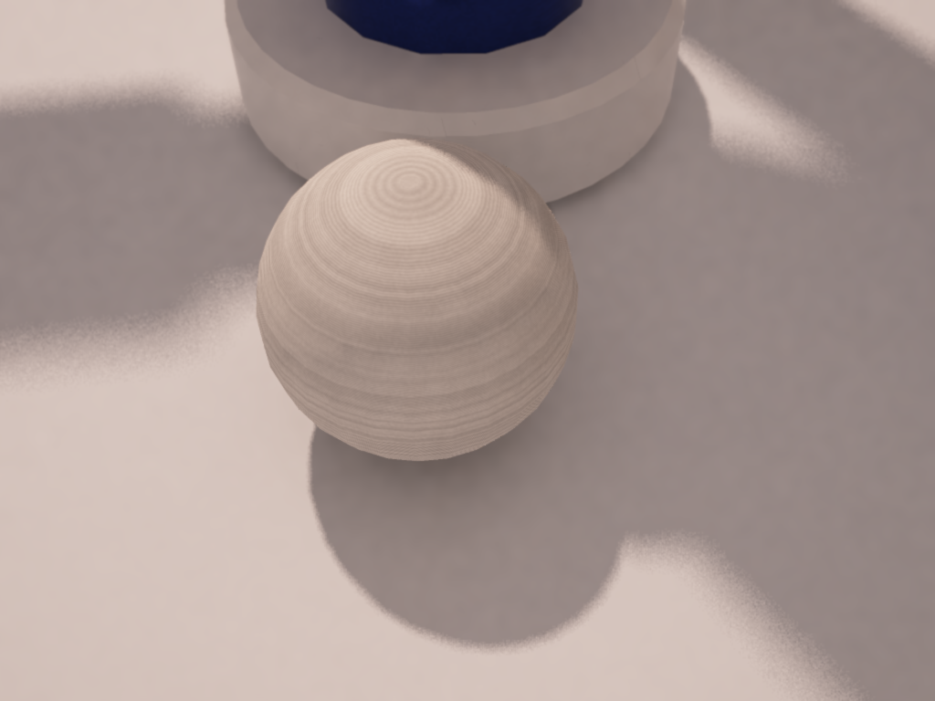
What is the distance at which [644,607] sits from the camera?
0.21m

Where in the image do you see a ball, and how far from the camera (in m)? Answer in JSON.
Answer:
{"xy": [416, 299], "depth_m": 0.188}

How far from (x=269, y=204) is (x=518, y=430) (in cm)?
9.9

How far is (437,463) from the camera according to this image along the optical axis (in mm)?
236

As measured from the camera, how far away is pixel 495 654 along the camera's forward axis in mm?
209

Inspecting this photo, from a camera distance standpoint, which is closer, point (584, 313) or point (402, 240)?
point (402, 240)

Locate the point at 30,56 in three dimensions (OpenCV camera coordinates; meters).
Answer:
(-0.137, -0.092, 0.330)

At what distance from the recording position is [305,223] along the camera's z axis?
0.653 feet

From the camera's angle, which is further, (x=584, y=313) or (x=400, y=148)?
(x=584, y=313)

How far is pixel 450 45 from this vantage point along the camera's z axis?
270 millimetres

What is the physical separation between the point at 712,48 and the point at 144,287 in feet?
0.61

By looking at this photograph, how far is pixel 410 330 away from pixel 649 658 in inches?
3.20

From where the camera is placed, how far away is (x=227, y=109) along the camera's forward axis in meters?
0.31

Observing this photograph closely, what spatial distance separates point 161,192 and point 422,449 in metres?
0.13

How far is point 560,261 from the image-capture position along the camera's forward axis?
0.21 meters

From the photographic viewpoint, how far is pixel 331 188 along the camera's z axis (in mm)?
200

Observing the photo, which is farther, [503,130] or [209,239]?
[209,239]

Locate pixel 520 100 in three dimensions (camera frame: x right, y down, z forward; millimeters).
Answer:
(13, -61, 260)
